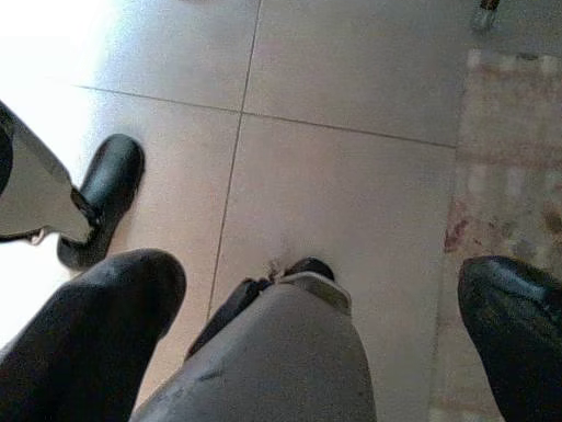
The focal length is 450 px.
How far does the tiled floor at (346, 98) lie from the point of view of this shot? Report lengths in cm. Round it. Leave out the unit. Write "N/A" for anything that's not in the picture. 60
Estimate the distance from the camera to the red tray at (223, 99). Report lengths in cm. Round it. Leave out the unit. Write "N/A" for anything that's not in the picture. N/A
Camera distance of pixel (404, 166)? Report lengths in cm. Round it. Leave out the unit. 60
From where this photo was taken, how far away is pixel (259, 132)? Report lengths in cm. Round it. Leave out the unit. 61
